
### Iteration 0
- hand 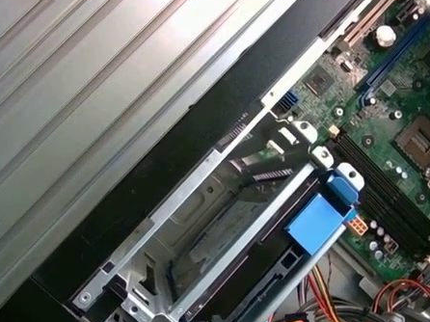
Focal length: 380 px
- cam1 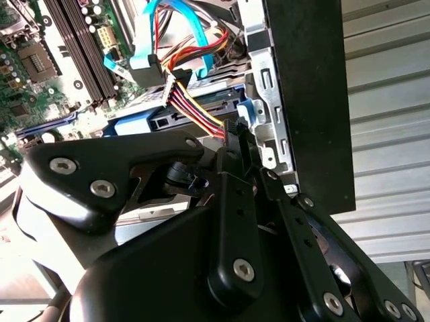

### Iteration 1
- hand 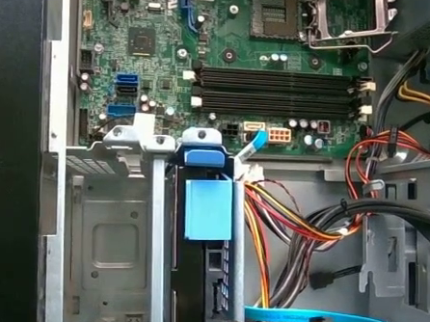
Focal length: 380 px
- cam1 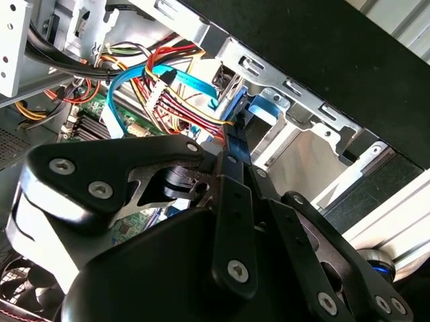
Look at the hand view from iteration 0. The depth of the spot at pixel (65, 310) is 16cm.
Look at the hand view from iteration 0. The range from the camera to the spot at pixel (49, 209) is 33cm.
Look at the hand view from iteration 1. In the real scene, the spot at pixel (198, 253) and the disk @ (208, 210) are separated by 2cm, point to point.
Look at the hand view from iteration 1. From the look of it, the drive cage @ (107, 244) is 30cm from the camera.
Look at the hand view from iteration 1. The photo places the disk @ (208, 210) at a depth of 16cm.
